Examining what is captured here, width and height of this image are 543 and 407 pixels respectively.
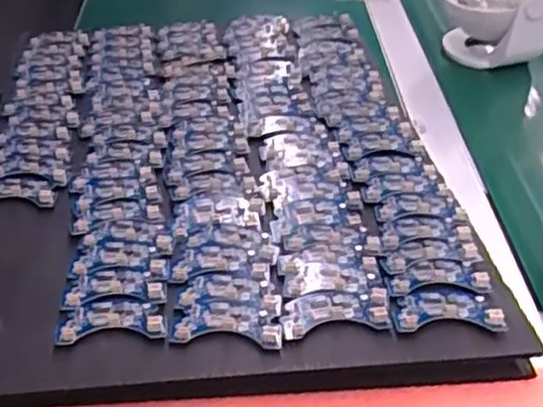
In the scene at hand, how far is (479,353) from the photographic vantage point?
1.383ft

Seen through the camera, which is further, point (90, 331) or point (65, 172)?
point (65, 172)

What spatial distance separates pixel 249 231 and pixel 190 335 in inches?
4.04

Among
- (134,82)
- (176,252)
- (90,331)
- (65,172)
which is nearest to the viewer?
(90,331)

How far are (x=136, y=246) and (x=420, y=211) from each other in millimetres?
207

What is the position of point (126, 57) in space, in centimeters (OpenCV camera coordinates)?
(-14.6, -14.8, 71.1)

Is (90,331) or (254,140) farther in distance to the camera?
(254,140)

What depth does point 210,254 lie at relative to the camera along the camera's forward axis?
474 millimetres

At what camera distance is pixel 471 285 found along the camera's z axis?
458mm

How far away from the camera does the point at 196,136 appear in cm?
59.9

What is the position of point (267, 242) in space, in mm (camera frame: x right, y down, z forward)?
(-3, 27, 485)

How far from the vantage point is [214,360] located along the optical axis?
1.329ft

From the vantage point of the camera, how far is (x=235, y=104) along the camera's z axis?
2.111 feet

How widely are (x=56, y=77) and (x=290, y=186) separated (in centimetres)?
28.3

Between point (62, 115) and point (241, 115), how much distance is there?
0.526 ft

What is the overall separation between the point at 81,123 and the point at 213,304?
25.4 cm

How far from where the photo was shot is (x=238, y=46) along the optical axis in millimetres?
743

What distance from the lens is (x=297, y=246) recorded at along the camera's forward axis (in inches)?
19.01

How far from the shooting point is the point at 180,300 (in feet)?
1.44

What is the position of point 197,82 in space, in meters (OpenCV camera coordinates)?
(-0.071, -0.115, 0.673)

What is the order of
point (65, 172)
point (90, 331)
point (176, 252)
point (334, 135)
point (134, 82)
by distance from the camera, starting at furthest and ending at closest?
point (134, 82)
point (334, 135)
point (65, 172)
point (176, 252)
point (90, 331)

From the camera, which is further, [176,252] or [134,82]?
[134,82]

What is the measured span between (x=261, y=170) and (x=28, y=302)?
0.701 ft
